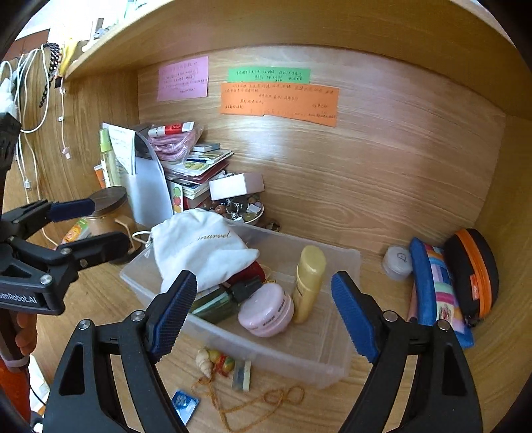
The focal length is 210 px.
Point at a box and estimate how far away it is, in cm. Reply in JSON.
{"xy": [242, 184], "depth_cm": 31.6}
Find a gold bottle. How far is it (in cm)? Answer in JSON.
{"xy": [311, 266], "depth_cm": 18.2}
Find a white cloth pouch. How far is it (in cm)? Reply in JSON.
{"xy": [196, 241], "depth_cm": 20.2}
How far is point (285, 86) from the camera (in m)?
0.273
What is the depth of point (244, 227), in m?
0.288
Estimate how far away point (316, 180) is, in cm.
33.9
